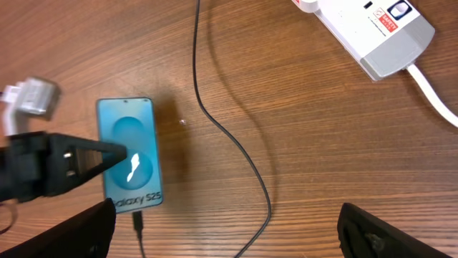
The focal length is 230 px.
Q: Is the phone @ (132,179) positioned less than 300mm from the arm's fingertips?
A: Yes.
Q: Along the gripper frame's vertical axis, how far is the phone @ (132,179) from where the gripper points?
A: Down 110mm.
